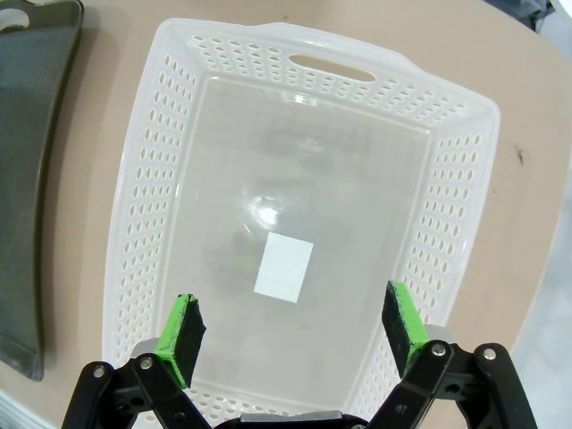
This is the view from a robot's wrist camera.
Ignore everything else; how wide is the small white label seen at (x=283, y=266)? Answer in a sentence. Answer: My estimate is 0.036 meters.
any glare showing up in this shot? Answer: Yes, there's a bright spot of glare on the bottom of the white basket.
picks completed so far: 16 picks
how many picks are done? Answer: 16 picks
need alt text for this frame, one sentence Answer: A gripper with green-edged fingers over a white plastic basket holding a small white rectangle.
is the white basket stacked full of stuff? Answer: No, it's nearly empty.
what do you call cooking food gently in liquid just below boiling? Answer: Simmering
